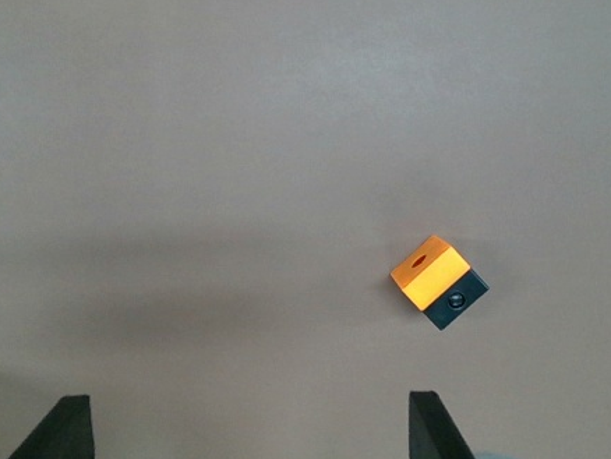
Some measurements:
What's the z-distance of pixel <268, 452> from the camera, in cm? Answer: 70.1cm.
Tell me if pixel <567, 168> is nearer to the camera than 100cm. Answer: Yes.
What depth does the camera see pixel <131, 357> at, in cm? Answer: 67.1cm.
how far away is pixel <329, 364> from the camera in this shot
I need it in cm. Answer: 68.1cm.
Checking: how far is pixel <229, 297> from my camera right now, in cm? Answer: 66.2cm.
Depth of pixel <225, 193> from the viewer, in cm? Answer: 63.9cm.
If you stretched a string from pixel <449, 366> straight to pixel <567, 168>, how long would it be, in cm? Answer: 27.9cm.
Where along the depth axis is pixel <449, 366>, counting from the camera, in cm? Answer: 68.6cm.
